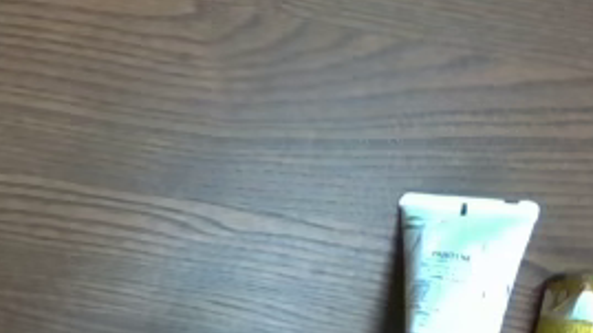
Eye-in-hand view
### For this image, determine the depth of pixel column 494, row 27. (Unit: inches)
18.9

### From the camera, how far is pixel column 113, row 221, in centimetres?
40.3

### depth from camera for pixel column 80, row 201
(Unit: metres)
0.401

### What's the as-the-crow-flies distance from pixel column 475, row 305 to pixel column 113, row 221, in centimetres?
20.6

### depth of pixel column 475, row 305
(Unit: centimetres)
39.5

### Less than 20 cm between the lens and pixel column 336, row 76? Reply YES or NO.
NO.

